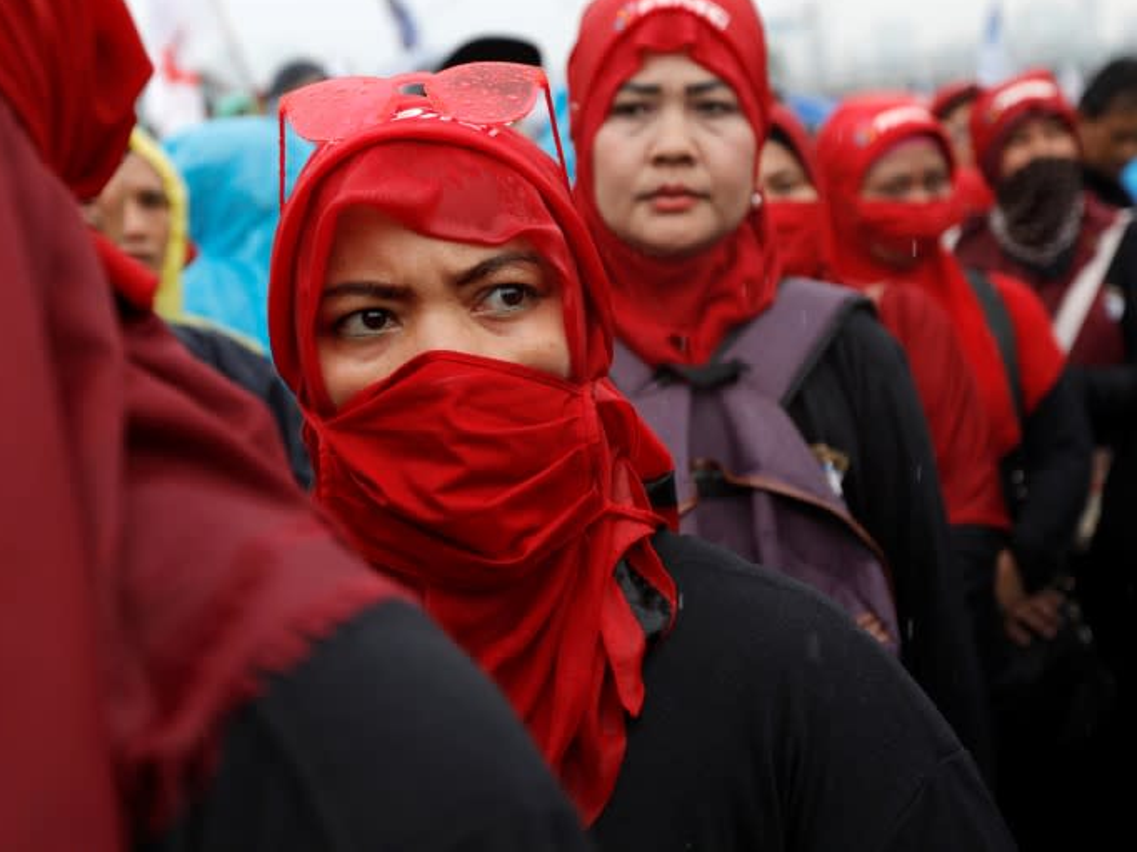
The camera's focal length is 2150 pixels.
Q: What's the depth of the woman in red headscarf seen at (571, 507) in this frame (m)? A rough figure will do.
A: 1.36 m
